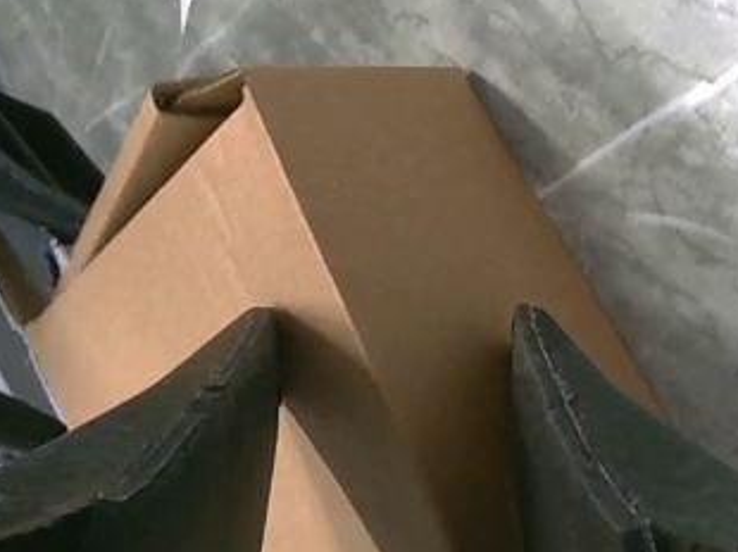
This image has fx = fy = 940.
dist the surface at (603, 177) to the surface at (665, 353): 3.3 centimeters
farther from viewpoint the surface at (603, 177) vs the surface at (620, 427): the surface at (603, 177)
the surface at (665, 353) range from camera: 16.4 centimeters
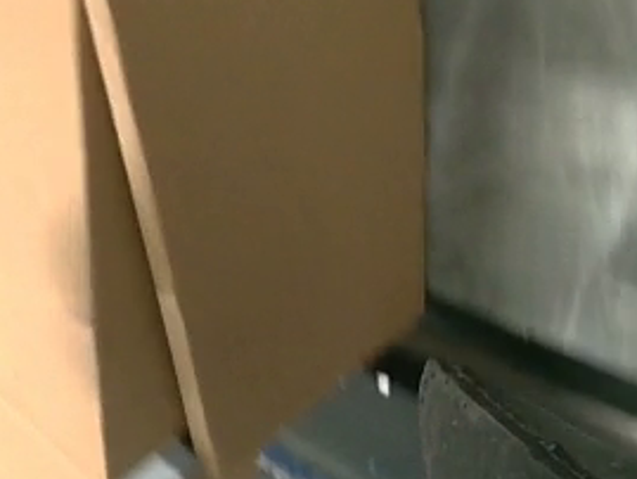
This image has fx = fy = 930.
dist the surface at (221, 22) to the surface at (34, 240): 5.0 centimeters
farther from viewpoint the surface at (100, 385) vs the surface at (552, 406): the surface at (552, 406)
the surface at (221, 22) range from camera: 13.2 centimeters
